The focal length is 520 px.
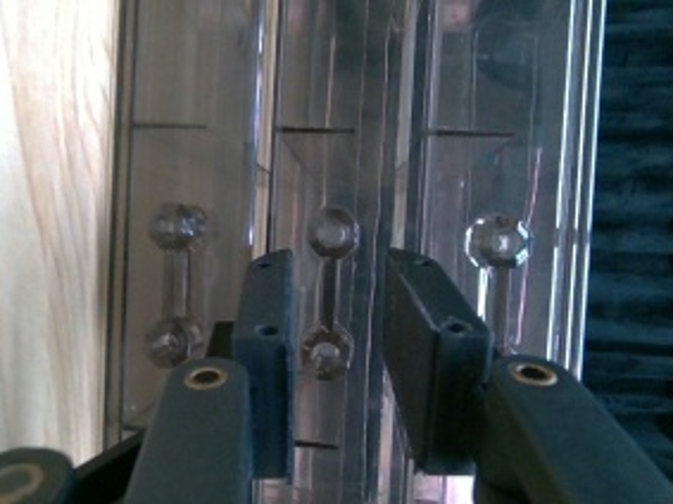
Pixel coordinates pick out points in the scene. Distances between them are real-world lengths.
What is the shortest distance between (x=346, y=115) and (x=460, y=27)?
0.100ft

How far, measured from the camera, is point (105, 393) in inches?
4.67

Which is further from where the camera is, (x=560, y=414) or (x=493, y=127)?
(x=493, y=127)

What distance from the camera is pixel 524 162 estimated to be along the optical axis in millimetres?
113

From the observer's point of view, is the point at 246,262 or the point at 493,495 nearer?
the point at 493,495

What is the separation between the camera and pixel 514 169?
113 mm

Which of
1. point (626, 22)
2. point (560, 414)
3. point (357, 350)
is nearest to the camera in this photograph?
point (560, 414)

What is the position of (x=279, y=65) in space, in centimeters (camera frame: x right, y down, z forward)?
(-1.3, -4.2, 11.6)

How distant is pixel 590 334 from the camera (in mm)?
1839

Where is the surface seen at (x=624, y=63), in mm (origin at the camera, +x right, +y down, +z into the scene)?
(942, -622, 1774)

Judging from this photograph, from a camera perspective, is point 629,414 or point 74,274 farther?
point 629,414

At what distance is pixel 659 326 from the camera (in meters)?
1.814

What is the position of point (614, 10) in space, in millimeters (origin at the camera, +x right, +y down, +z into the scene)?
(907, -792, 1766)

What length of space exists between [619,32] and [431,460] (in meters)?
2.064

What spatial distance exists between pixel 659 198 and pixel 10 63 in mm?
2047

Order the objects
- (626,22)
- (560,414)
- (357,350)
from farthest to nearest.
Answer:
(626,22) → (357,350) → (560,414)

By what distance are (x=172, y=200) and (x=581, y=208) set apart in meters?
0.088

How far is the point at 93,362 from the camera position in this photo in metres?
0.114

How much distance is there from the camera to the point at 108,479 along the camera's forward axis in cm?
5.9

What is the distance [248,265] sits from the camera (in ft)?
0.347

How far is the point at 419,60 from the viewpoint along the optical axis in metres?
0.114

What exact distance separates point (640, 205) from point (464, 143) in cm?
195.3

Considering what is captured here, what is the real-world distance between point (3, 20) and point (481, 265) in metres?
0.098
